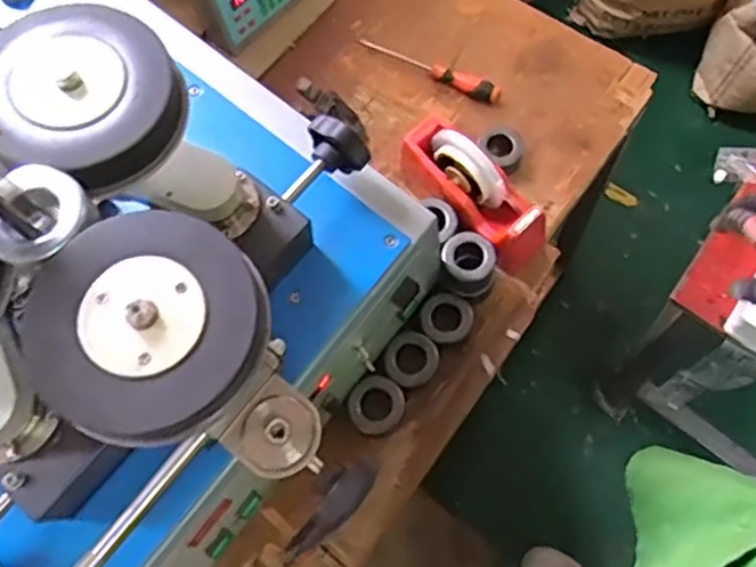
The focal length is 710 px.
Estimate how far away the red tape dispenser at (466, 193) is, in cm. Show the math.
Edge pixels: (408, 132), (540, 251)
Real span ≈ 21.7 cm
Apparent span = √((540 - 408)² + (251 - 132)²) = 178 px
Distance = focal length × real span / apparent span = 710 × 21.7 / 178 = 86.6 cm
